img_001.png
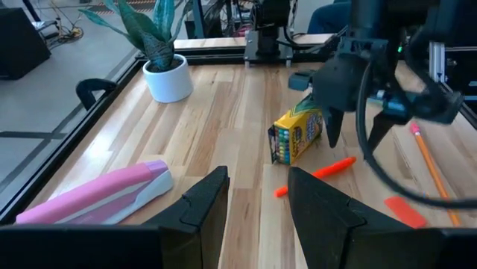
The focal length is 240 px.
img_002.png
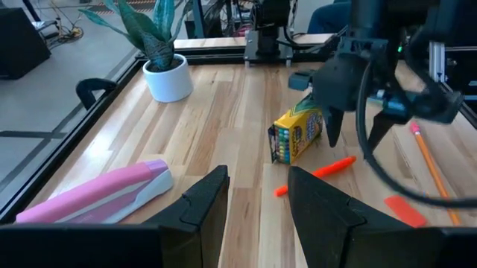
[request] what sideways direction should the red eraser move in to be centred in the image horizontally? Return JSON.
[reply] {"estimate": "left"}
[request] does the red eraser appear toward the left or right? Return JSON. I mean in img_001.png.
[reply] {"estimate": "right"}
